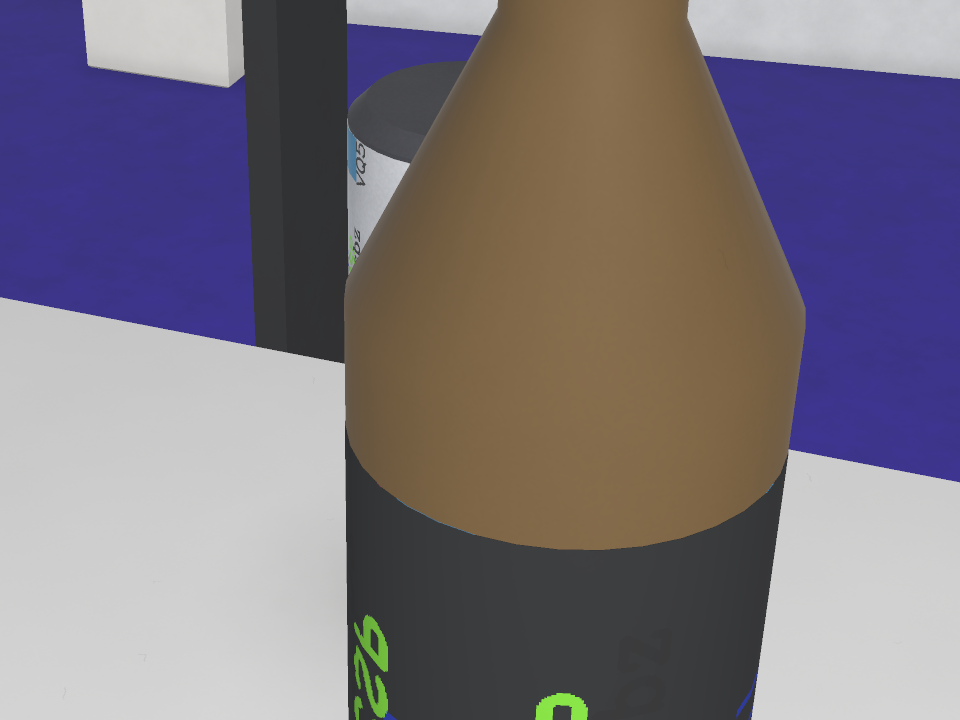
Operator: What's the range from the camera to the spot at pixel <666, 252>? Measure in feet.
Robot: 0.8
Operator: What's the range from the camera to the spot at pixel <268, 241>? Measure in feet.
Robot: 4.9
Operator: What's the range from the camera to the spot at pixel <777, 619>? Measure in feet.
Robot: 1.5
Operator: What's the range from the camera to the spot at pixel <570, 309>? Measure in feet.
Robot: 0.8
Operator: What's the range from the camera to the spot at pixel <225, 283>? Measure in feet.
Robot: 7.3
Operator: What's the range from the camera to the spot at pixel <351, 28>? Measure in feet.
Robot: 10.0
Operator: does the spot at pixel <845, 29> sit further than 20 ft away from the lens
Reply YES or NO.
Robot: NO.
